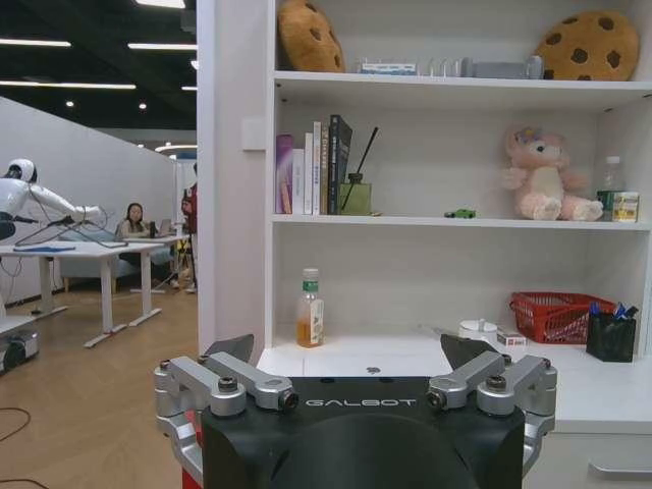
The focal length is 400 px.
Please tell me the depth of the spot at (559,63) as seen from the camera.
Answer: 1.10 metres
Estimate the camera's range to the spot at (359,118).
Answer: 1.21 metres
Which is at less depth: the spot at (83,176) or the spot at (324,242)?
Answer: The spot at (324,242)
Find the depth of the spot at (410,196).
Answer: 1.23 metres
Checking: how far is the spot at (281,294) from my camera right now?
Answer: 1.26 metres
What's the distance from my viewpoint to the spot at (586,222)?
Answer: 1.00 metres
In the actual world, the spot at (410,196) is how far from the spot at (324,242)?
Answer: 0.30 metres
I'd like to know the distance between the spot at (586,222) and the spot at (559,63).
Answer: 0.46 metres
